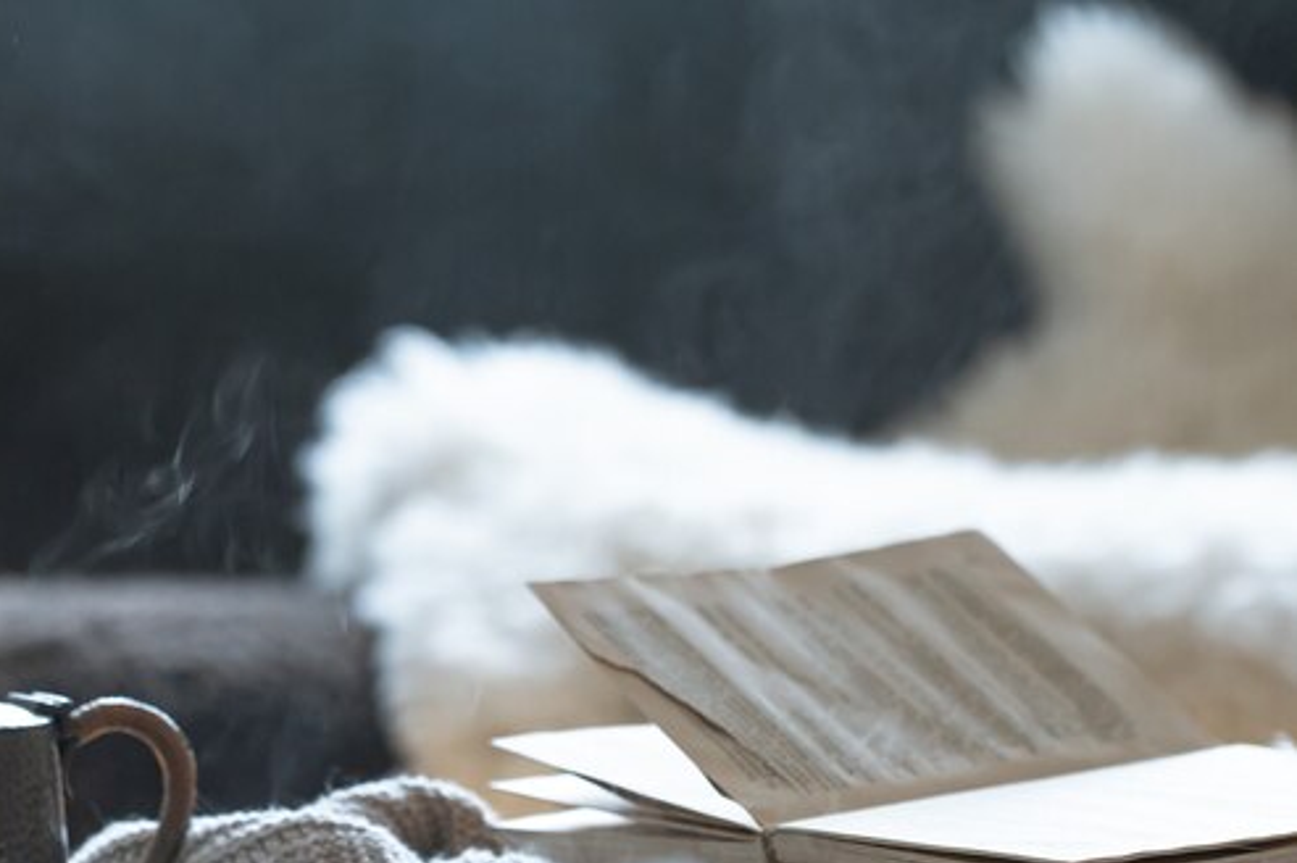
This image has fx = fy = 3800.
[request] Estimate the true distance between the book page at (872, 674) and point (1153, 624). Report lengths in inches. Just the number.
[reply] 18.9
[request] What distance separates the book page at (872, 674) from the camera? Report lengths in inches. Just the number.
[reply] 54.2
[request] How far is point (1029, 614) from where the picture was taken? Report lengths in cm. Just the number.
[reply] 143.9
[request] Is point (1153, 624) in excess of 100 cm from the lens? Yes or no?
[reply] Yes
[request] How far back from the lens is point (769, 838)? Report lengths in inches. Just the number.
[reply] 50.4
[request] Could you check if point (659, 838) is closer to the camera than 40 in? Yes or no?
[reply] No
